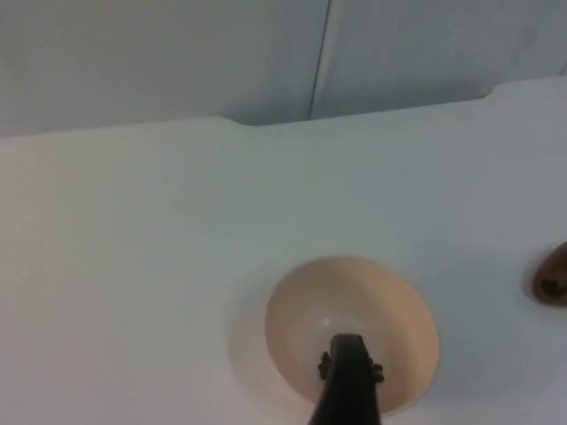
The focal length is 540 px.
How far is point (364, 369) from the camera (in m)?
0.103
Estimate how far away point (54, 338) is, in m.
0.476
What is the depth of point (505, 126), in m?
0.744
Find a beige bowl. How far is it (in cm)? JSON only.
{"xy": [330, 297], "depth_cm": 50.5}
